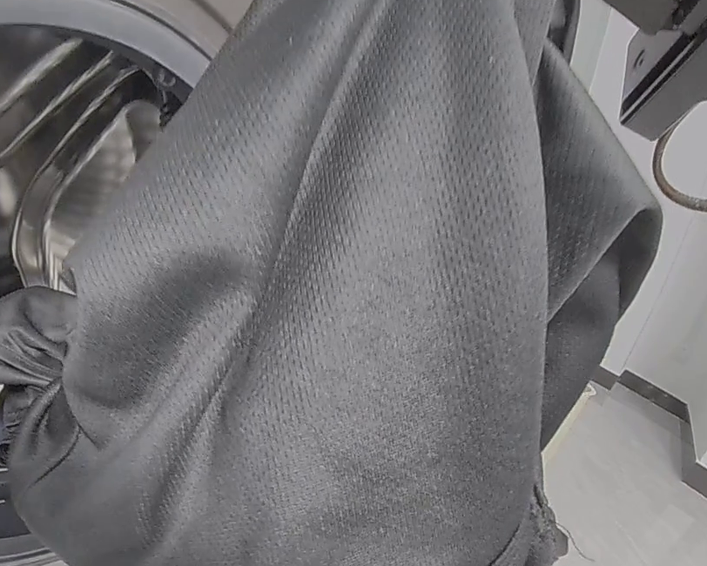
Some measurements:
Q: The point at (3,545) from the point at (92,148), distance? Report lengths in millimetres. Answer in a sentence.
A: The distance of the point at (3,545) from the point at (92,148) is about 393 mm.
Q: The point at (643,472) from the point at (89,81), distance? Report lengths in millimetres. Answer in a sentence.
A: The distance of the point at (643,472) from the point at (89,81) is about 1840 mm.
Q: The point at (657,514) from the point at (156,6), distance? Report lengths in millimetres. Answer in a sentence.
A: The distance of the point at (657,514) from the point at (156,6) is about 1613 mm.
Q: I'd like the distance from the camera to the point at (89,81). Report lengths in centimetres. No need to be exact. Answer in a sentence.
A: The estimated depth of the point at (89,81) from the camera is 40 cm.
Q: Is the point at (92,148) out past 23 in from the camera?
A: No
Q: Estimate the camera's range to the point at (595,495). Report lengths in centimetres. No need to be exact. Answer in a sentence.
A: Relative to the camera, the point at (595,495) sits at a depth of 115 cm.
